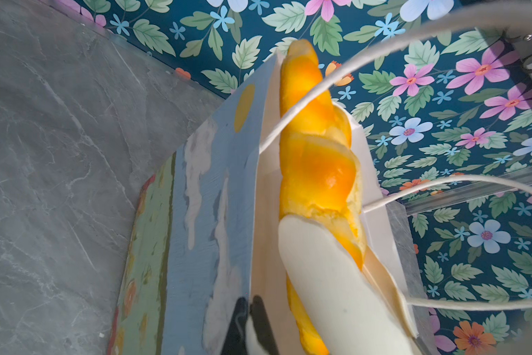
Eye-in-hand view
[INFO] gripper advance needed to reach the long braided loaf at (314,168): 0.031 m
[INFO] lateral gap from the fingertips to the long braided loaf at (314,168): 0.029 m to the right
